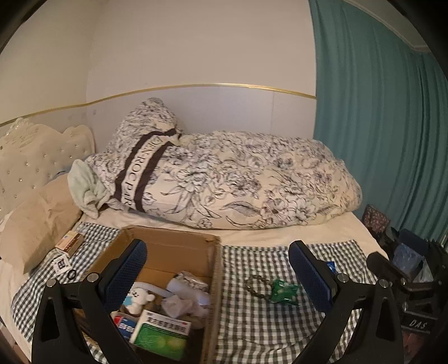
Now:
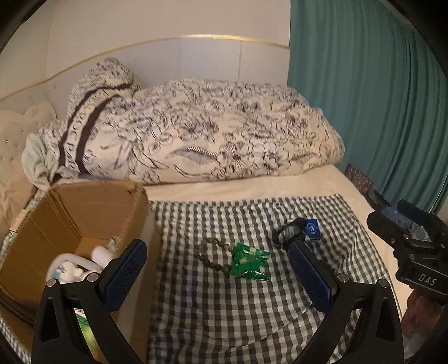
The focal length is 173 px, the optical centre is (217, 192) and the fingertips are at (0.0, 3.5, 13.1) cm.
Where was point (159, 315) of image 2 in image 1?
[218, 330]
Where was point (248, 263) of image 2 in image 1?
[283, 293]
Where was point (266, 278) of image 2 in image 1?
[296, 303]
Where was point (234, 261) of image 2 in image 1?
[273, 292]
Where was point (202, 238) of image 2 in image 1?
[249, 274]
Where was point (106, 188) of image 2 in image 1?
[185, 236]
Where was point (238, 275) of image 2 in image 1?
[276, 301]
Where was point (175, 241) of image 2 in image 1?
[229, 277]
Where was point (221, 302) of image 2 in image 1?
[263, 320]
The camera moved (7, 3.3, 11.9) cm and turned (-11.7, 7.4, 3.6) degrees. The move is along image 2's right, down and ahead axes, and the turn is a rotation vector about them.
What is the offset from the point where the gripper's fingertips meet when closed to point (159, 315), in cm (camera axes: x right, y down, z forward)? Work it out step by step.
In image 1: (218, 330)
Lens distortion: too large to triangulate
Depth ≈ 20.9 cm
Right of the camera ≈ -9.0 cm
Down from the camera ≈ 19.2 cm
From the fingertips = (right, down, depth) − fingertips = (-9.0, 19.2, 20.9) − (0.0, 3.5, 13.1) = (-9.0, 15.7, 7.8) cm
Would the fingertips close on that exact spot? no
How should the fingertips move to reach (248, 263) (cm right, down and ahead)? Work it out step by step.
In image 1: (283, 293)
Lens distortion: too large to triangulate
Depth ≈ 27.4 cm
Right of the camera ≈ 5.4 cm
Down from the camera ≈ 12.0 cm
From the fingertips = (right, down, depth) − fingertips = (5.4, 12.0, 27.4) − (0.0, 3.5, 13.1) = (5.4, 8.5, 14.3) cm
Would the fingertips close on that exact spot? no
